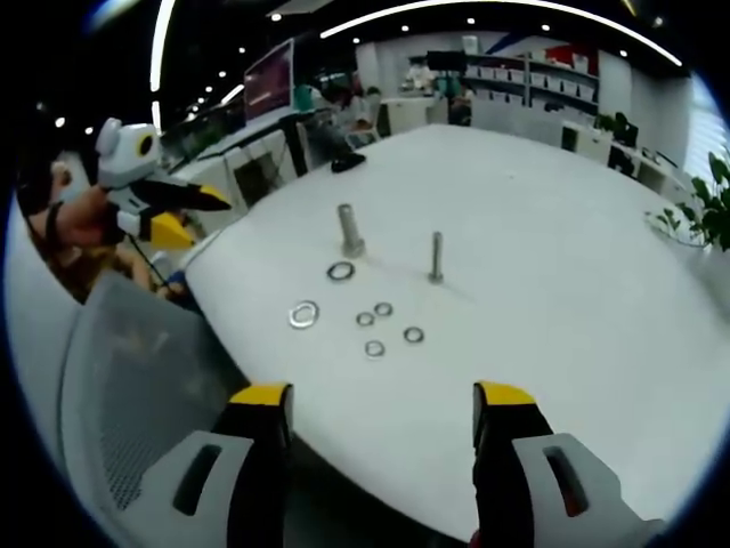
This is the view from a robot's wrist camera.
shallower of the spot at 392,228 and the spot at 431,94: spot at 392,228
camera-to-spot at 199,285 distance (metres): 0.324
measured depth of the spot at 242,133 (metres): 0.554
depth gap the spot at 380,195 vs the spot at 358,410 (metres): 0.260
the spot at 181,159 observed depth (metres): 2.819
